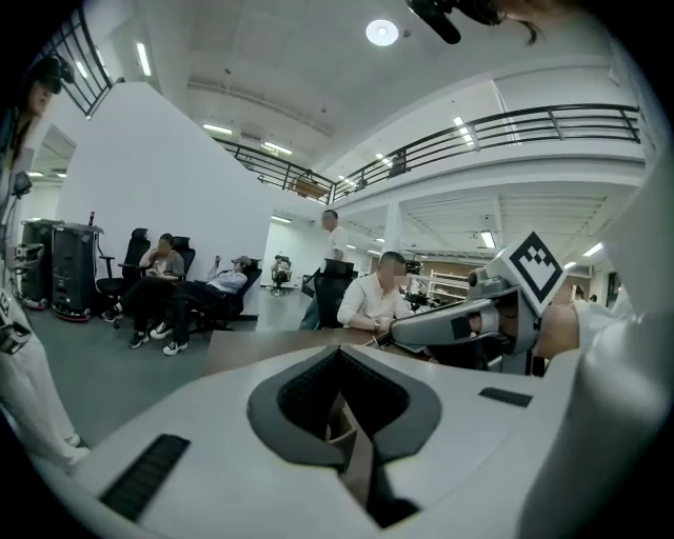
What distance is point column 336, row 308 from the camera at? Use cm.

Depth: 134.8 centimeters.

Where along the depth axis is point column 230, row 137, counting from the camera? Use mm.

Roughly 4289 millimeters from the viewpoint.

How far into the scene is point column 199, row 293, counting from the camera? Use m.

The depth is 1.335 meters.

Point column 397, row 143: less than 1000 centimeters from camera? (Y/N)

Y

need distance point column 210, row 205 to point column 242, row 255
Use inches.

That's roughly 33.0 inches.

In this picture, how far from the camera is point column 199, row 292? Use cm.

Approximately 133.4 centimeters.

